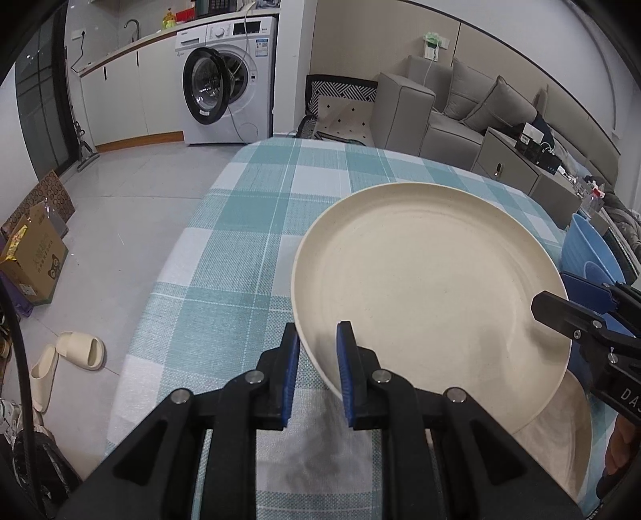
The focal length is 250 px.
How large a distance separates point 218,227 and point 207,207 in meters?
0.04

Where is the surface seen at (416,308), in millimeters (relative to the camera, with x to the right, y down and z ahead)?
(65, 28, 152)

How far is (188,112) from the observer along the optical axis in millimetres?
1151

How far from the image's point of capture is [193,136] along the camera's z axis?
4.231 ft

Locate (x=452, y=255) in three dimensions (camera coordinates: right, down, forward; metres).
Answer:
(0.109, -0.009, 0.179)

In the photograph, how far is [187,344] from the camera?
0.16 meters

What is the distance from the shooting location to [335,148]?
0.39 m

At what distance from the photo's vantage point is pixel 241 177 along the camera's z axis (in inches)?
11.99

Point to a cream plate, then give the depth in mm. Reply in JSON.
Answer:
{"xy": [432, 288], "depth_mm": 162}

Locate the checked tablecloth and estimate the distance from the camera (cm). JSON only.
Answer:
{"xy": [256, 240], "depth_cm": 23.1}

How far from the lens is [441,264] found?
6.84 inches

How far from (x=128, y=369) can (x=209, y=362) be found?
0.232 feet

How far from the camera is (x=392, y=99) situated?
3.299ft

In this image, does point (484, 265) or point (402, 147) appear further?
point (402, 147)

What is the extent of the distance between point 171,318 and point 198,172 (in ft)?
4.10

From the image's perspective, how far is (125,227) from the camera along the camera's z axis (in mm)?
852

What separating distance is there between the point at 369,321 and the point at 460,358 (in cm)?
6.9

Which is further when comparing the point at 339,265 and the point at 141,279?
the point at 141,279

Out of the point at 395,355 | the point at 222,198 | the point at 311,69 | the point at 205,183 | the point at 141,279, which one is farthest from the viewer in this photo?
the point at 311,69
